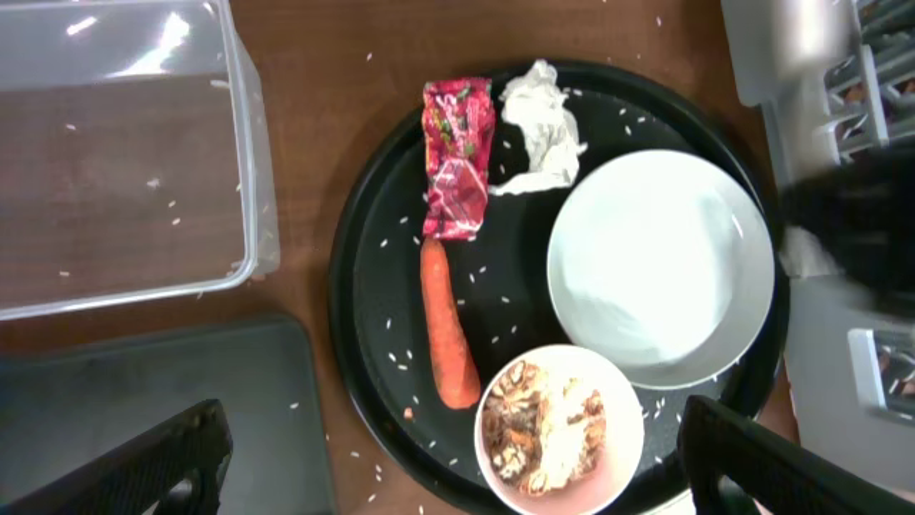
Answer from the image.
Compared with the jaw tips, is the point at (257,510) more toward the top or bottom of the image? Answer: Bottom
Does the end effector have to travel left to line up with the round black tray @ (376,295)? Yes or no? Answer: Yes
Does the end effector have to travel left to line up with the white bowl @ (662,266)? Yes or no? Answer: No
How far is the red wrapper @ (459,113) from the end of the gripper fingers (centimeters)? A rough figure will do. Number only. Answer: 30
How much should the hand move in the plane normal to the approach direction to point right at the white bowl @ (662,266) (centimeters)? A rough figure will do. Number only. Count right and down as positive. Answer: 17, 10
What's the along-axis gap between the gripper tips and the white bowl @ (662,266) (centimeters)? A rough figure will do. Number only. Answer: 27
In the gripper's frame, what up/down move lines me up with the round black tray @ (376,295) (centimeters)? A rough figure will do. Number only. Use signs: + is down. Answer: 11
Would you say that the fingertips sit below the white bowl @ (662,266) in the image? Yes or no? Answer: Yes
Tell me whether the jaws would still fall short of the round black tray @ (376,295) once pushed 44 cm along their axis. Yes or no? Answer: No
